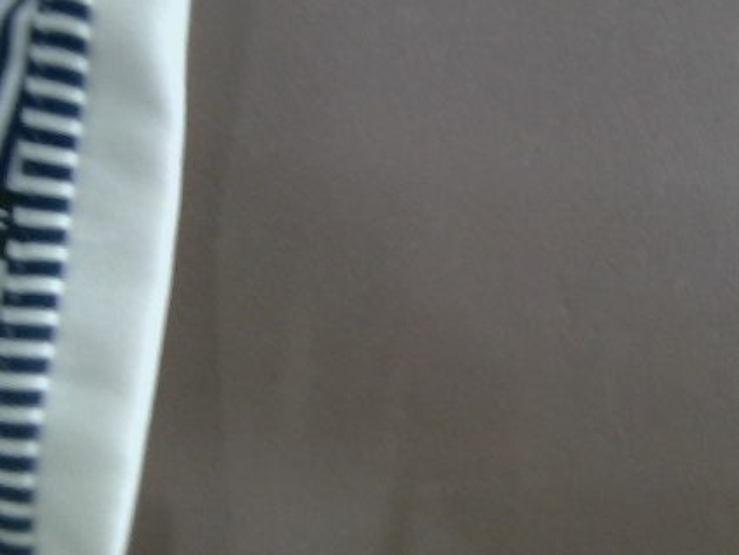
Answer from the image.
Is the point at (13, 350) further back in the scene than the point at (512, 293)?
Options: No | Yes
No
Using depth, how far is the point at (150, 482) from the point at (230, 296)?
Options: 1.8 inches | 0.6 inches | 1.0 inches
1.8 inches
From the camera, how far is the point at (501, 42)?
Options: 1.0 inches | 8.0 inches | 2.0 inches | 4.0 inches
8.0 inches
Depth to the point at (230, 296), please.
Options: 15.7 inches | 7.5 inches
7.5 inches
